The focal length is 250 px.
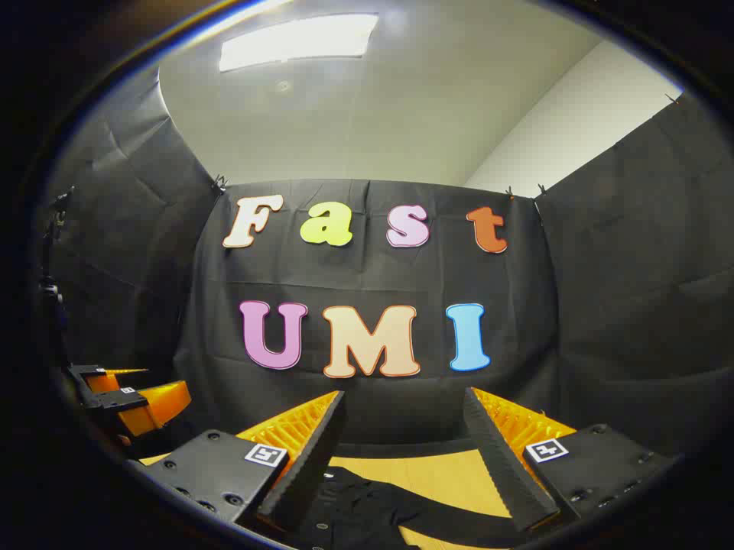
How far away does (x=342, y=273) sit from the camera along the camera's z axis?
1.006 metres

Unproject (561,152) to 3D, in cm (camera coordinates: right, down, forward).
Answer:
(121.3, -97.6, 109.9)

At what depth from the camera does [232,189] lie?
115.0cm

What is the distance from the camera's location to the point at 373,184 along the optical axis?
119.8cm

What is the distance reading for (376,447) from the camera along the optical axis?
0.722m

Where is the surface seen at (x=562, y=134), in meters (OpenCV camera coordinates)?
(1.252, -1.163, 1.064)

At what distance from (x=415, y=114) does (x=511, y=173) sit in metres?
0.973

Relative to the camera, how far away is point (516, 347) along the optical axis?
83.5 cm

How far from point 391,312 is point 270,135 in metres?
2.085

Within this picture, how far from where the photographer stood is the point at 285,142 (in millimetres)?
1938

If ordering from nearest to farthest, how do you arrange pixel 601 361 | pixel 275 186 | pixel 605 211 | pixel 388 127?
pixel 601 361, pixel 605 211, pixel 275 186, pixel 388 127

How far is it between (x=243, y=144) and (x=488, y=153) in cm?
235.4

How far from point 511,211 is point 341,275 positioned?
95.8cm

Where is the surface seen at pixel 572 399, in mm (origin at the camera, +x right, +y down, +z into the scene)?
(840, 569, 657)

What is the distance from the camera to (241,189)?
116.5 cm

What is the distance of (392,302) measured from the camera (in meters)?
0.941

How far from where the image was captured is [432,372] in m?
0.821

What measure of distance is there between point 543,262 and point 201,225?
1.680m

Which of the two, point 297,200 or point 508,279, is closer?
point 508,279

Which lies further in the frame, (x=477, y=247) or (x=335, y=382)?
(x=477, y=247)

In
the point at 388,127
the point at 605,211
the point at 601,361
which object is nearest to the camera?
the point at 601,361

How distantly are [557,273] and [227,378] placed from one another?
1566 mm

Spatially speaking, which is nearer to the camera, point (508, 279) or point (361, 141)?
point (508, 279)
